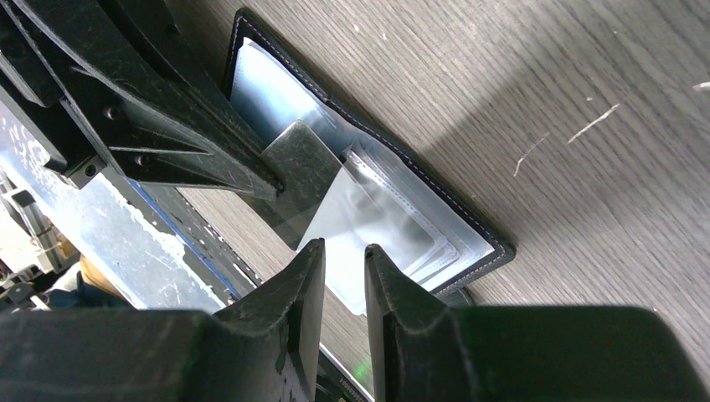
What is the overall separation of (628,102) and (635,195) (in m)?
0.03

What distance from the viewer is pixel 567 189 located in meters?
0.12

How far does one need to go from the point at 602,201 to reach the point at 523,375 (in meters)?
0.11

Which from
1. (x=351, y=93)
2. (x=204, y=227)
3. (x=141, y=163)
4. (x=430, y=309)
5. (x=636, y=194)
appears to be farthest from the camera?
(x=204, y=227)

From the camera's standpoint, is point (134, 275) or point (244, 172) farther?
point (134, 275)

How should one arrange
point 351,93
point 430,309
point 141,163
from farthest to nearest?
point 141,163 → point 351,93 → point 430,309

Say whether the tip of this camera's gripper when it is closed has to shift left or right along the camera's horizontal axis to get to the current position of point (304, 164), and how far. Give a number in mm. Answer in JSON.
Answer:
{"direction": "left", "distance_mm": 18}

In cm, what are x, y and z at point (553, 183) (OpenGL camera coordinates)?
(7.0, 0.8, -12.5)

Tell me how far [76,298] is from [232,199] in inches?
43.20

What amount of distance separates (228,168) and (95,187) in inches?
13.39

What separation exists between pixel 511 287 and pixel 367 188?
0.256 feet

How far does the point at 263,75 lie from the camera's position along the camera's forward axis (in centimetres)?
16.2

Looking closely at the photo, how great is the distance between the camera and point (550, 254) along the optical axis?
0.14m

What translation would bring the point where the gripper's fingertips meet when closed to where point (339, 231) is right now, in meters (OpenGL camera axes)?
(-0.003, 0.005, -0.032)

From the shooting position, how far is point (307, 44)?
14.9 centimetres

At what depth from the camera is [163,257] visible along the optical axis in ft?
1.39

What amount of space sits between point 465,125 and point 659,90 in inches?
2.13

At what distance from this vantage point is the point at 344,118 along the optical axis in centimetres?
15.3

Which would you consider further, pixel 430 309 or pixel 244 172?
pixel 244 172

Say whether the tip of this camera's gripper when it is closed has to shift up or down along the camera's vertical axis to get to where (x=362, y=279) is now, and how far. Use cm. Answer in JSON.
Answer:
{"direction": "down", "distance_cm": 2.1}

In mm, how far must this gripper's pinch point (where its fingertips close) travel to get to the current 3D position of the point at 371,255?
25

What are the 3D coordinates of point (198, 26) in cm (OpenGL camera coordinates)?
(-7.6, 8.9, -17.9)

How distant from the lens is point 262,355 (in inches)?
1.90

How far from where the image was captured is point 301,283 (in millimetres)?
97

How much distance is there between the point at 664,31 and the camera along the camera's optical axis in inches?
3.49

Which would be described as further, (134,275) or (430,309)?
(134,275)

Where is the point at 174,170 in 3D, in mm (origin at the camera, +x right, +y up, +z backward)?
(-90, 18, -185)
